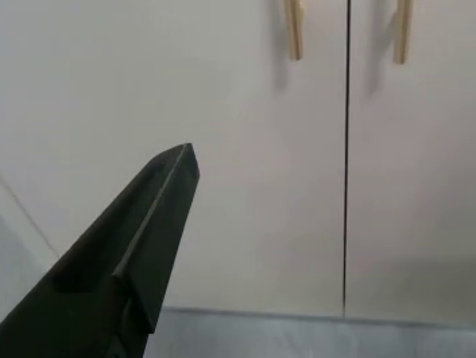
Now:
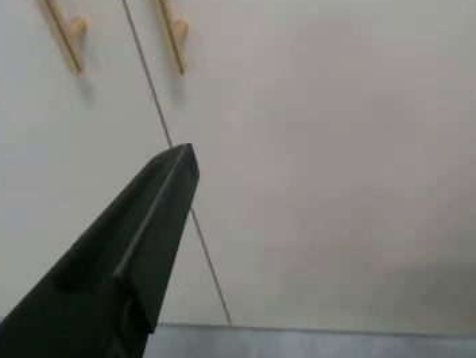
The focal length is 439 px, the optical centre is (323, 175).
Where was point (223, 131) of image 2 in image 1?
[423, 121]
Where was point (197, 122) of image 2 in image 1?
[402, 111]
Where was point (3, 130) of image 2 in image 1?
[201, 116]
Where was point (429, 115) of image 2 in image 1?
out of view
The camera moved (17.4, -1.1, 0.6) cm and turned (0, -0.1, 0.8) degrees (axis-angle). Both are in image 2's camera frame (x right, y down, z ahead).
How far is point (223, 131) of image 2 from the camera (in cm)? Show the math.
In image 1: (423, 121)
Lens distortion: small
Without the rotation = (423, 121) rotated by (0, 0.1, -0.8) degrees = (423, 120)
Disparity in x = 423 − 223 = 200 px
Pixels from centre = 423 − 323 = 100 px
Depth = (focal length × move right − pixels from centre × move ahead) / disparity = (439 × 17.4 − 100 × 0.6) / 200 = (7638.6 − 60) / 200 = 7578.6 / 200 = 37.9 cm
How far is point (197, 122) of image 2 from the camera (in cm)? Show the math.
In image 1: (402, 111)
Lens distortion: small
Without the rotation = (402, 111) rotated by (0, 0.1, -0.8) degrees = (402, 110)
Disparity in x = 402 − 197 = 205 px
Pixels from centre = 402 − 323 = 79 px
Depth = (focal length × move right − pixels from centre × move ahead) / disparity = (439 × 17.4 − 79 × 0.6) / 205 = (7638.6 − 47.4) / 205 = 7591.2 / 205 = 37.0 cm
